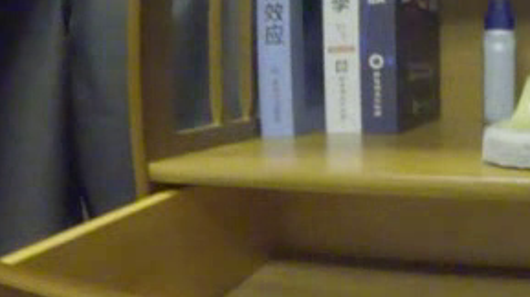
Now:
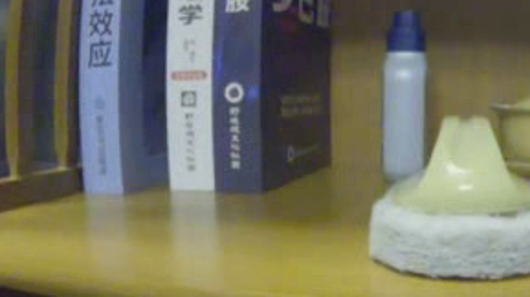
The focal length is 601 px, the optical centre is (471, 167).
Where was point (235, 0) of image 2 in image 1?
out of view
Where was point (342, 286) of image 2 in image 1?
[468, 173]
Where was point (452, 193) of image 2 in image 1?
out of view
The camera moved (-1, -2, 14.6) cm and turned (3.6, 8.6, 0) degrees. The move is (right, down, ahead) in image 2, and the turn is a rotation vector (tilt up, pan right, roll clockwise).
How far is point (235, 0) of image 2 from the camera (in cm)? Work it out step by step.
Same point in image 1: out of view, so can't triangulate
Depth by eye ≈ 34.5 cm
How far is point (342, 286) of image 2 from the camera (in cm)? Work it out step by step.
Same point in image 1: (468, 173)
Lens distortion: too large to triangulate
Depth by eye ≈ 19.3 cm
